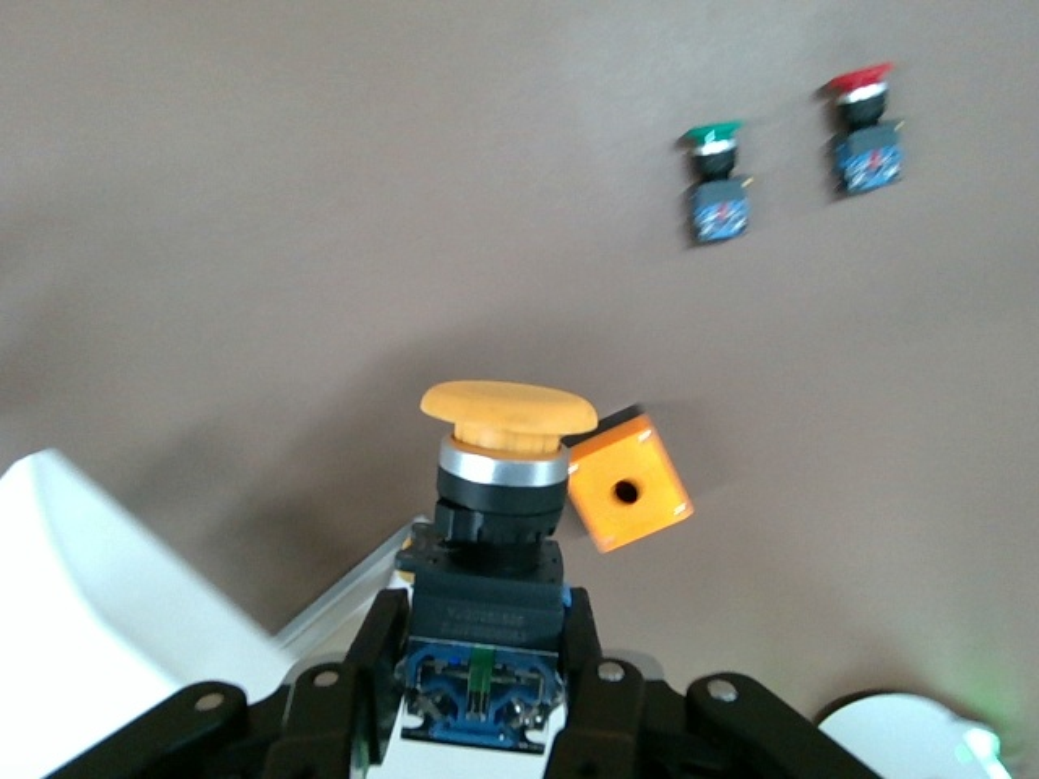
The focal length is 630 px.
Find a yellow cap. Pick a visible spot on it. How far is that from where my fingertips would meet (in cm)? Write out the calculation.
Where the fingertips would meet: at (481, 620), depth ≈ 16.4 cm
Yellow cap: at (510, 417), depth ≈ 13.8 cm
Ahead = object depth - fingertip depth = 13.8 - 16.4 = -2.6 cm
Right of the fingertips ≈ 0.8 cm
Down from the fingertips ≈ -5.4 cm
Straight-line distance = √(ahead² + right² + down²) = √((-2.6)² + 0.8² + (-5.4)²) = 6.0 cm
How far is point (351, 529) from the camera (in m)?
0.554
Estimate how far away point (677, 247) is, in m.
0.475
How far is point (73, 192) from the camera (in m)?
0.485
